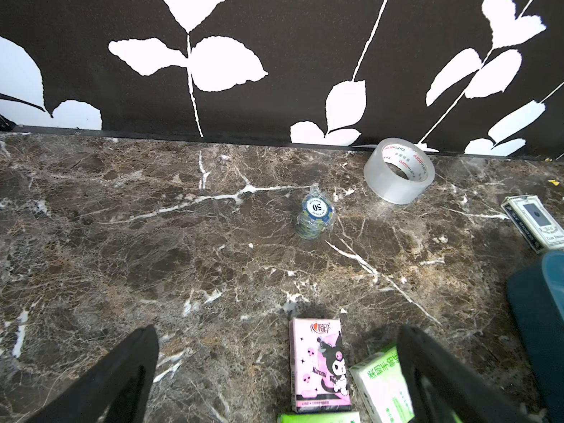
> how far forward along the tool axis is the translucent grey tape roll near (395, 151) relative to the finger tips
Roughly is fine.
about 14 in
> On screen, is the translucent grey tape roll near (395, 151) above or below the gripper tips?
above
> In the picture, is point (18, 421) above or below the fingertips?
below
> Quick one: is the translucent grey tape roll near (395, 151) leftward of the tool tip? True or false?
false
